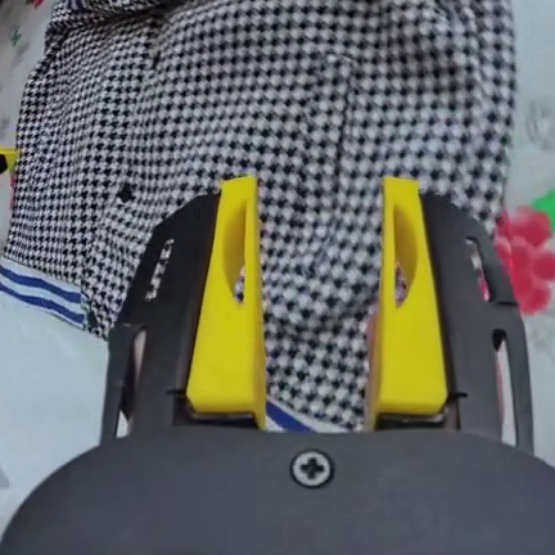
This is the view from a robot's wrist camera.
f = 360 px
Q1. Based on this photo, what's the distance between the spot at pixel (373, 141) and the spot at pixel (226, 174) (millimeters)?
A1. 112 mm

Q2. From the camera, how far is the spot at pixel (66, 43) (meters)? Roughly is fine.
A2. 0.37 m

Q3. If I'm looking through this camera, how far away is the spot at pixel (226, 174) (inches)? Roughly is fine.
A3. 10 in

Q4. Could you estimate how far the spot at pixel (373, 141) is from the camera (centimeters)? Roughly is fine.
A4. 22 cm

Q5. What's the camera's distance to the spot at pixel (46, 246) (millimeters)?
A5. 390 mm

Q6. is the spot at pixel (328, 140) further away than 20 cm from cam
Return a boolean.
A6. true

